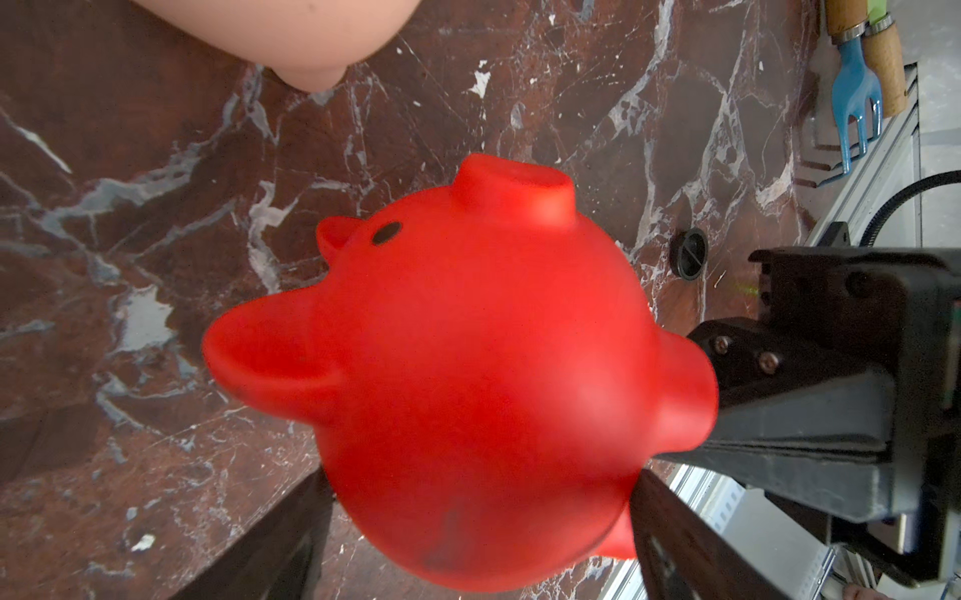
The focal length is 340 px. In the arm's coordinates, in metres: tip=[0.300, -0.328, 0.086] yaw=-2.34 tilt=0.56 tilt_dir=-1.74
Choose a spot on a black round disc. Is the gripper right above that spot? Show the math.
Black round disc: pixel (688, 244)
Going straight down, the gripper lands at: (478, 488)
Gap right in the picture ≈ 0.205 m
Gap up in the picture ≈ 0.061 m
Picture right, in the arm's axes = (cos(yaw), sin(yaw)) = (cos(-2.34), sin(-2.34)) = (-0.696, -0.718)
Picture up, in the arm's axes = (-sin(yaw), cos(yaw)) = (0.718, -0.696)
Move = gap right × picture right + gap up × picture up = 0.205 × (-0.696, -0.718) + 0.061 × (0.718, -0.696) = (-0.099, -0.190) m
Target = tip + move = (0.300, -0.328) + (-0.099, -0.190) = (0.201, -0.518) m
Length of the move = √((-0.099)² + (-0.190)²) = 0.214 m
Lined up (within 0.02 m)? 0.214 ≥ 0.02, so no
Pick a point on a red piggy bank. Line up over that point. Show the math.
Red piggy bank: pixel (478, 367)
Going straight down, the gripper lands at: (478, 488)
Gap right in the picture ≈ -0.011 m
Gap up in the picture ≈ 0.041 m
Picture right, in the arm's axes = (cos(yaw), sin(yaw)) = (cos(-2.34), sin(-2.34)) = (-0.696, -0.718)
Picture up, in the arm's axes = (-sin(yaw), cos(yaw)) = (0.718, -0.696)
Move = gap right × picture right + gap up × picture up = -0.011 × (-0.696, -0.718) + 0.041 × (0.718, -0.696) = (0.037, -0.021) m
Target = tip + move = (0.300, -0.328) + (0.037, -0.021) = (0.337, -0.349) m
Length of the move = √(0.037² + (-0.021)²) = 0.043 m
Lined up before moving (within 0.02 m)? 0.043 ≥ 0.02, so no
